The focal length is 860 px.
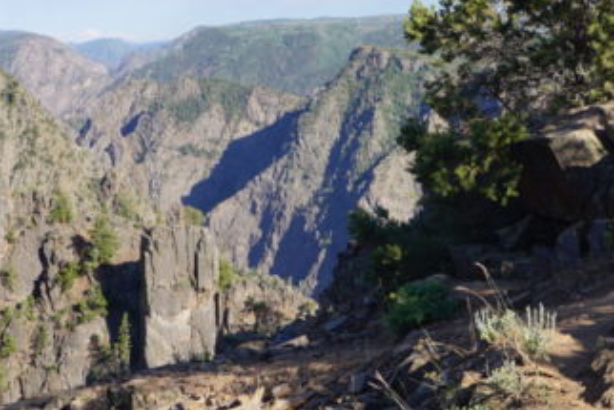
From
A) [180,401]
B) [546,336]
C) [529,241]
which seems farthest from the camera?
[529,241]

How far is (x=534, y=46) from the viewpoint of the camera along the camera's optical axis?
2024cm

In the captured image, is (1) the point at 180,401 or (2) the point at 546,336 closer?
(2) the point at 546,336

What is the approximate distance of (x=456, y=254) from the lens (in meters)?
17.3

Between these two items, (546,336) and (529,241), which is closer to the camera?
(546,336)

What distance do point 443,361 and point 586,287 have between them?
140 inches

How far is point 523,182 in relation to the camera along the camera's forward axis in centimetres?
1753

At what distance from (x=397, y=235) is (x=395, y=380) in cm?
1077

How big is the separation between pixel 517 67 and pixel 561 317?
36.5 ft

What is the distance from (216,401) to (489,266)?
255 inches

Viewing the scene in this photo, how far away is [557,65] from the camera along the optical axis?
66.6 feet

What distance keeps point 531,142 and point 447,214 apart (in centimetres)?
345

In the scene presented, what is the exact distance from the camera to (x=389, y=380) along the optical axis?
34.2 feet

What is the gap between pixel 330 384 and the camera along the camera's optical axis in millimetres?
11510

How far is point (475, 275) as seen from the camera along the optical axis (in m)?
16.2

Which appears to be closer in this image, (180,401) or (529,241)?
(180,401)

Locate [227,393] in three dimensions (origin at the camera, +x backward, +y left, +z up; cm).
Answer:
(-1217, 111, -267)

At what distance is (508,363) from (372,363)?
3478 mm

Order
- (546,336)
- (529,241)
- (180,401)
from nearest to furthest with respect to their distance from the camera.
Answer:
(546,336) → (180,401) → (529,241)

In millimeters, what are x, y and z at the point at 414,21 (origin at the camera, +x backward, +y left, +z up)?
(-20599, -2597, 4364)

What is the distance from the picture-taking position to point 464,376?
902 cm

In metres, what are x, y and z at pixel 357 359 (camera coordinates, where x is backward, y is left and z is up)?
(-12.76, -0.77, -2.31)

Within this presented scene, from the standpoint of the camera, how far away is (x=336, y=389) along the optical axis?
11.1 metres
